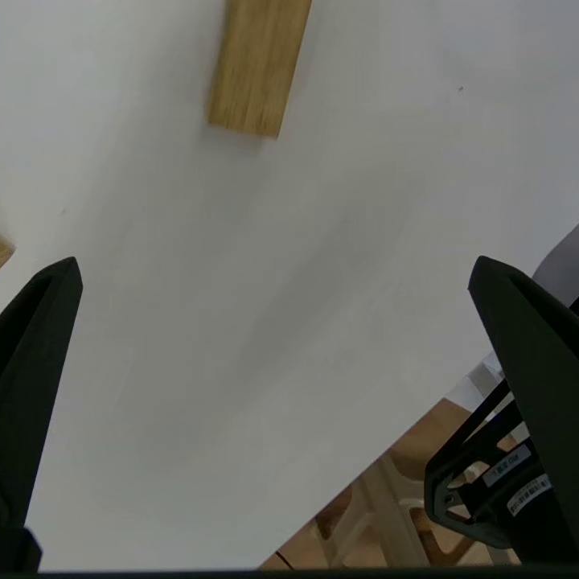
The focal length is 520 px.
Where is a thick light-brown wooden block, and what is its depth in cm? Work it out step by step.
Position in the image: (264, 30)
Edges: (219, 55), (294, 69)
Span in the image = sqrt((294 - 219)**2 + (69 - 55)**2) = 76 px
Real span ~ 2.9 cm
Depth = focal length * real span / span in the image = 520 * 2.9 / 76 = 19.8 cm
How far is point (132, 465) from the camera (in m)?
0.345
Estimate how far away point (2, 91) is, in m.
0.221
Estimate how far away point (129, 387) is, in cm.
31.0
